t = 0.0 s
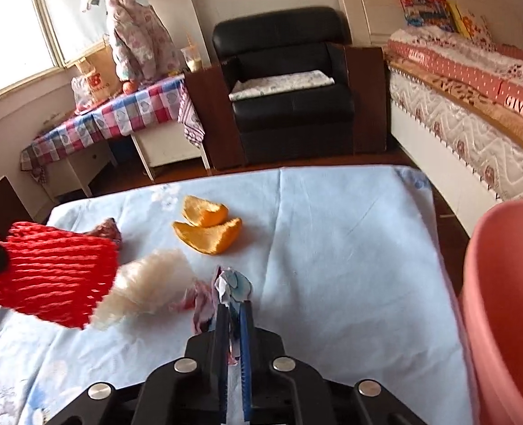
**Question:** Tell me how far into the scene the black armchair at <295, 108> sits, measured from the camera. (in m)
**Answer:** 1.19

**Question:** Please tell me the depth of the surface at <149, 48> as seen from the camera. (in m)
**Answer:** 1.35

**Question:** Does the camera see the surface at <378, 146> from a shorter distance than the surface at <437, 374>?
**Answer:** no

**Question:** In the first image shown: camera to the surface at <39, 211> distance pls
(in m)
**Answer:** 1.52

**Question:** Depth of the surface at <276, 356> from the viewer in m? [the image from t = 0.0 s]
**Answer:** 0.08

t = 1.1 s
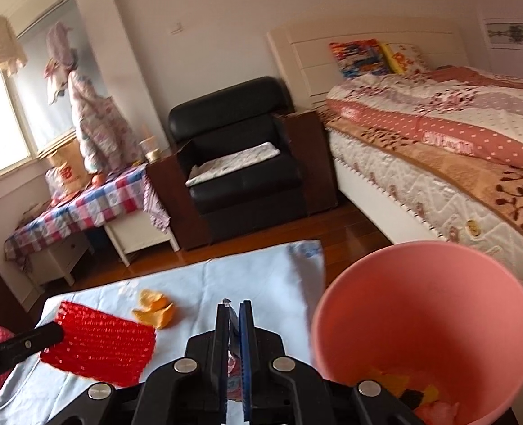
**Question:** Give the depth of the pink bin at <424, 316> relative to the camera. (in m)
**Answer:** 0.31

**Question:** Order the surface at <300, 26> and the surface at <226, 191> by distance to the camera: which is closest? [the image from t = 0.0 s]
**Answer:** surface at <226, 191>

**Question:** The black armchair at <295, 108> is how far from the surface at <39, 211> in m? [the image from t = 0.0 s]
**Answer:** 1.81

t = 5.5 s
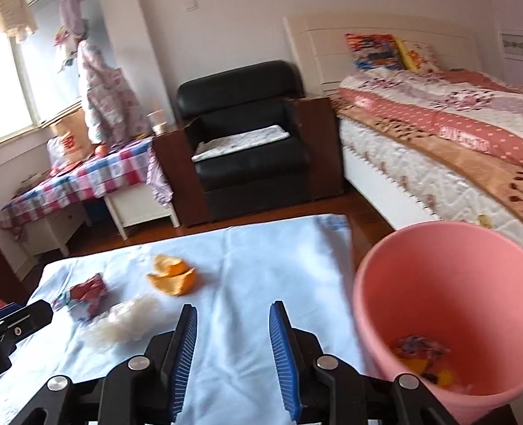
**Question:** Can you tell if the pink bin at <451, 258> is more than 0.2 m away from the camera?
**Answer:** yes

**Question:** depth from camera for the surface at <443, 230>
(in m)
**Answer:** 0.29

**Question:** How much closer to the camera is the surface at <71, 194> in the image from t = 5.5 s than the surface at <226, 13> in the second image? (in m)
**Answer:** 0.27

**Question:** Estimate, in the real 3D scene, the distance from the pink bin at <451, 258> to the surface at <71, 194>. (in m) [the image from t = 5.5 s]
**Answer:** 1.77

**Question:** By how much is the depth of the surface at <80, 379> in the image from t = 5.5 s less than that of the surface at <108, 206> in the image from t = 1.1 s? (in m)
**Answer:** 1.19

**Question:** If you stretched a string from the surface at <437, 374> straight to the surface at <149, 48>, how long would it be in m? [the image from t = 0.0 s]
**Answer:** 1.81

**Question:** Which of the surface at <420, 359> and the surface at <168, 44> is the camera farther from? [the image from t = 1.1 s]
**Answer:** surface at <168, 44>

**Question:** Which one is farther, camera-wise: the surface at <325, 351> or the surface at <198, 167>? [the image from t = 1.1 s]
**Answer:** surface at <198, 167>

